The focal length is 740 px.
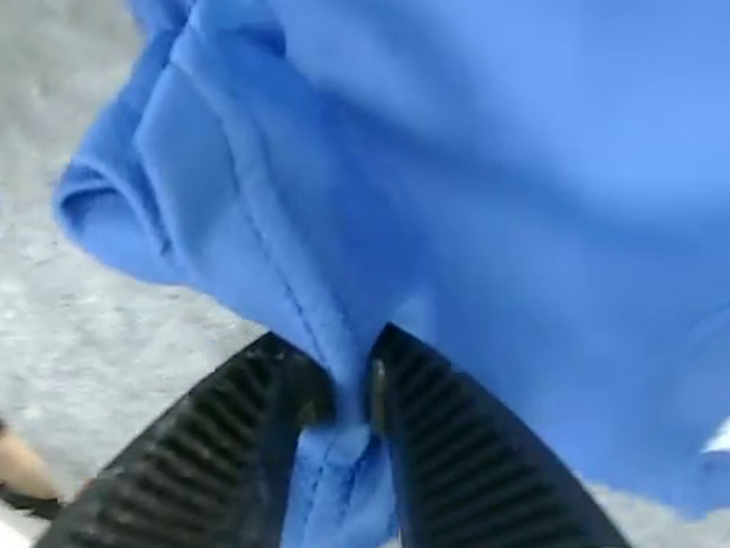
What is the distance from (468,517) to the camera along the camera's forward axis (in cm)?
9.0

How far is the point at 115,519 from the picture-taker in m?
0.09

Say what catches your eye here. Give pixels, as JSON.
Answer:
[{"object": "blue shirt", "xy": [584, 122]}]

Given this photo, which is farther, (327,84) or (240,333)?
(240,333)

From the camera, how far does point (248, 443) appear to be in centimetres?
10.2

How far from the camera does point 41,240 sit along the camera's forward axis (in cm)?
19.9

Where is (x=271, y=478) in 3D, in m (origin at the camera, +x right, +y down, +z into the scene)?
(-0.013, 0.028, 0.103)

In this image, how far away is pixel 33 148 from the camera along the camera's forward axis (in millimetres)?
182

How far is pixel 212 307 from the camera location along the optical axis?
20.2 cm

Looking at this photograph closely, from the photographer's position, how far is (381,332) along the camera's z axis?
5.42 inches

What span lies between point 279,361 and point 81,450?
0.16 metres

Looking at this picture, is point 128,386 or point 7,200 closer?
point 7,200

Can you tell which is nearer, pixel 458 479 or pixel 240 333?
pixel 458 479

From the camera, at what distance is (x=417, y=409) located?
111 millimetres

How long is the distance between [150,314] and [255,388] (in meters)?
0.10

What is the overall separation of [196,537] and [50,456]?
19.1cm

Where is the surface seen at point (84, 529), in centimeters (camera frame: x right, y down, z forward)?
(-3.2, 2.9, 8.7)

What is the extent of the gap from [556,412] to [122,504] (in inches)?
4.74
